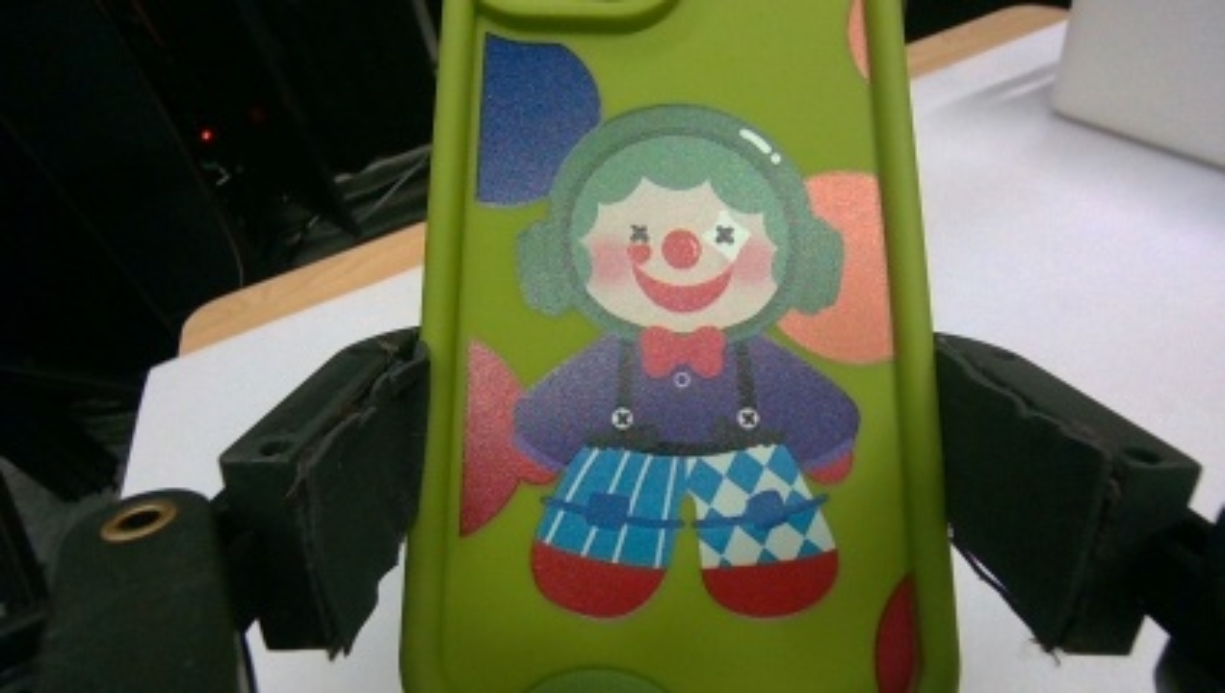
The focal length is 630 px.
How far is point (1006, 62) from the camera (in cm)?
47.4
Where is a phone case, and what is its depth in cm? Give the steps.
Pixel: (683, 532)
Endpoints: (431, 346), (931, 346)
Apparent size = 931 − 431 = 500 px
True size ≈ 6.6 cm
Distance = focal length × true size / apparent size = 630 × 6.6 / 500 = 8.3 cm
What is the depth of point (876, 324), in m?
0.084
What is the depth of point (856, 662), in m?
0.080
